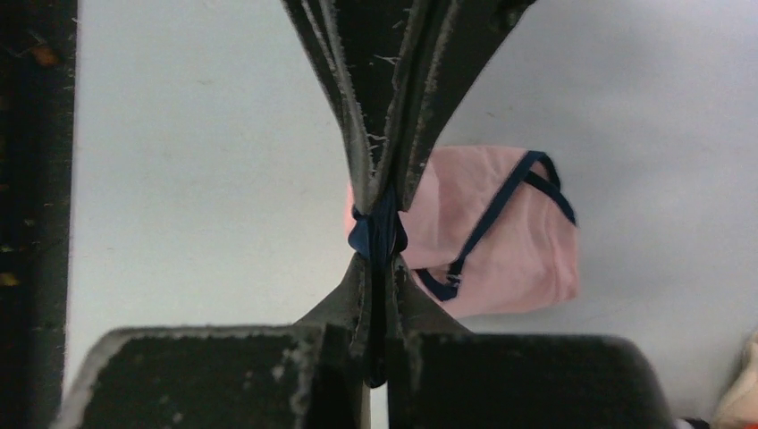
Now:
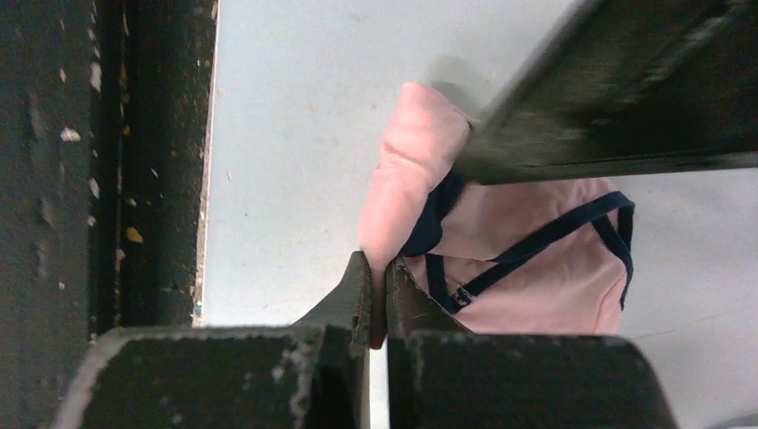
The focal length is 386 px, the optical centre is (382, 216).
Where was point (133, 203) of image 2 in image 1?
[9, 250]
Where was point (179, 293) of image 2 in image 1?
[51, 332]
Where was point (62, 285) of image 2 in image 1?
out of view
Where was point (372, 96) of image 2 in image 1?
[222, 141]
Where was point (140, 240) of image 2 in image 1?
[15, 283]
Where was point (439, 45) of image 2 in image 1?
[279, 97]
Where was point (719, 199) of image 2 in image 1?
[577, 205]
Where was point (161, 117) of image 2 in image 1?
[35, 175]
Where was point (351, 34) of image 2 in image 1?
[198, 95]
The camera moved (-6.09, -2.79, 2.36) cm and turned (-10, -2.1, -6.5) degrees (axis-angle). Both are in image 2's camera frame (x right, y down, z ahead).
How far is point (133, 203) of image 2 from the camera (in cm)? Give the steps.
In image 1: (9, 250)
Lens distortion: small
Without the rotation = (9, 250) rotated by (10, 2.1, 6.5) degrees = (35, 142)
Shift in x = 35 - 133 = -98 px
Pixels from centre = 35 - 382 = -347 px
Depth = (focal length * move right - pixels from centre * move ahead) / shift = (386 * (-6.09) - (-347) * 2.36) / (-98) = (-2350.74 - (-818.92)) / (-98) = -1531.82 / (-98) = 15.6 cm
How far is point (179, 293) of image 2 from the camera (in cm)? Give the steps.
In image 1: (51, 332)
Lens distortion: small
Without the rotation = (51, 332) rotated by (10, 2.1, 6.5) degrees = (77, 225)
Shift in x = 77 - 179 = -102 px
Pixels from centre = 77 - 382 = -305 px
Depth = (focal length * move right - pixels from centre * move ahead) / shift = (386 * (-6.09) - (-305) * 2.36) / (-102) = (-2350.74 - (-719.8)) / (-102) = -1630.94 / (-102) = 16.0 cm
